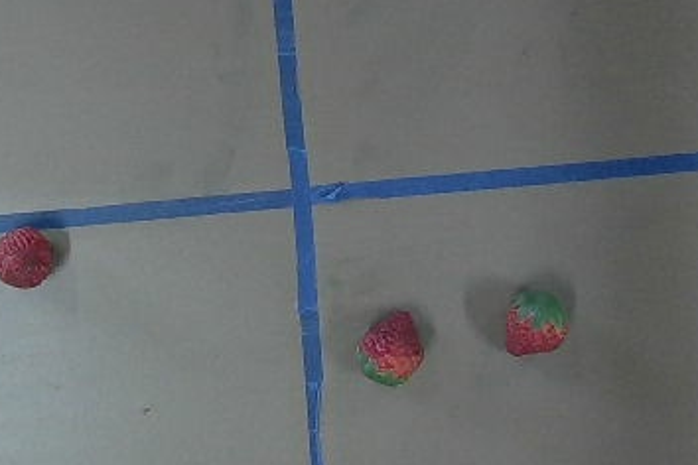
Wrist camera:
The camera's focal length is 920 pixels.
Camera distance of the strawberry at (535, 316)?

It's about 18.4 in away.

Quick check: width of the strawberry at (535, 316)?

About 1.1 in.

